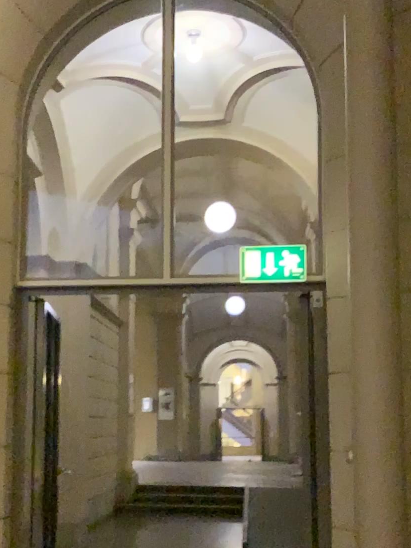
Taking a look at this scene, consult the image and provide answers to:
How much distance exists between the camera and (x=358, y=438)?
11.1 feet

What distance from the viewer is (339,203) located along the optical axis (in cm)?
417

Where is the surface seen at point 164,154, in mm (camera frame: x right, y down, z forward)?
(-244, -692, 4708)

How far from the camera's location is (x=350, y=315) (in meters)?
3.58

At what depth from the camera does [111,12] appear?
4.84m

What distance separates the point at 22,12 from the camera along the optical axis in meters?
4.65

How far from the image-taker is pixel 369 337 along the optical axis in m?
3.44

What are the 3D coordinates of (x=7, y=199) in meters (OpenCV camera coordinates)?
(-1.13, -0.42, 4.51)

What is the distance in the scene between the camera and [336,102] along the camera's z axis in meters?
4.35

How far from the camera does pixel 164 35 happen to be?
15.7 ft

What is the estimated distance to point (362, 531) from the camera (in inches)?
132

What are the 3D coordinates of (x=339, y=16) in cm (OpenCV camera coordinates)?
(63, -121, 392)
